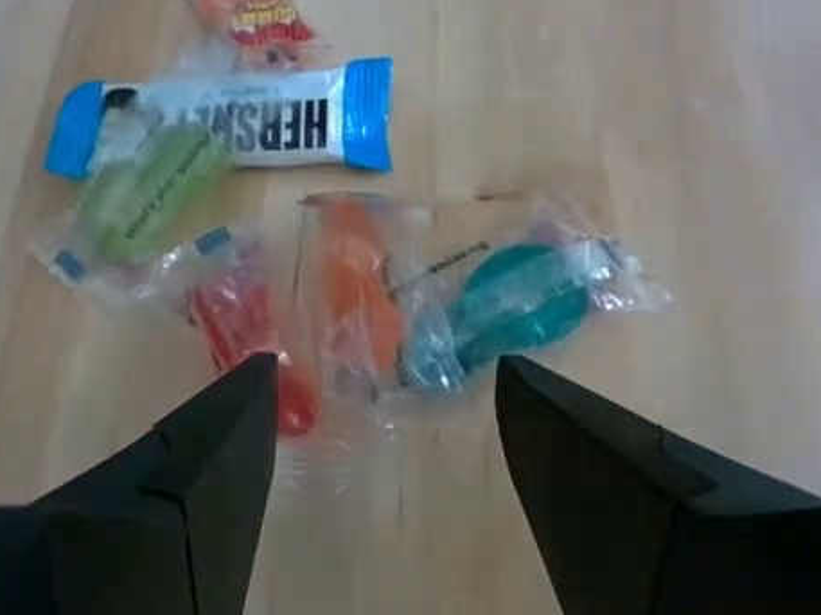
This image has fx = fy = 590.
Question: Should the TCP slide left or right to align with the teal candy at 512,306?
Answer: right

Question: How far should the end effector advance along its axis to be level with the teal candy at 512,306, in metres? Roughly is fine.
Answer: 0.02 metres

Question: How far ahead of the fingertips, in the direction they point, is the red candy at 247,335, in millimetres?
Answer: 22 millimetres

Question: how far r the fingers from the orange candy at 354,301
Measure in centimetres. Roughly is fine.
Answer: 2 centimetres

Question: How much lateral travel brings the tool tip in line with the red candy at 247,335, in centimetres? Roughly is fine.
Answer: 3 centimetres to the left

